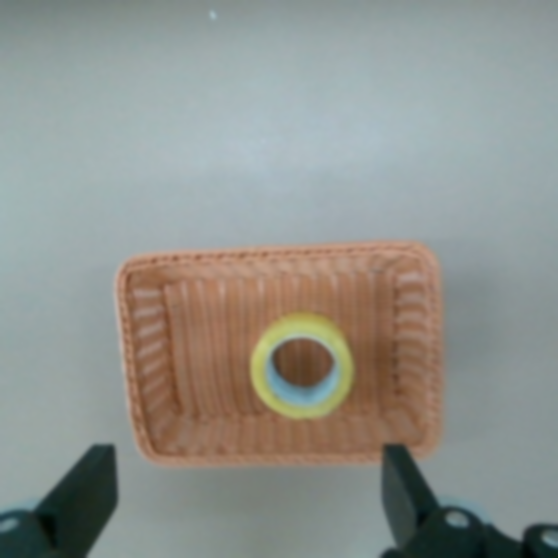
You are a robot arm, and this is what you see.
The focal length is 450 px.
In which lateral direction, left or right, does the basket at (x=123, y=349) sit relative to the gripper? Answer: left
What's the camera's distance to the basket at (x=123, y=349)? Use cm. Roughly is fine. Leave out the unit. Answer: 49
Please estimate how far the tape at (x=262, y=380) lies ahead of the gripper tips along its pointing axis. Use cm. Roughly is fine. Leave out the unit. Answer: 33
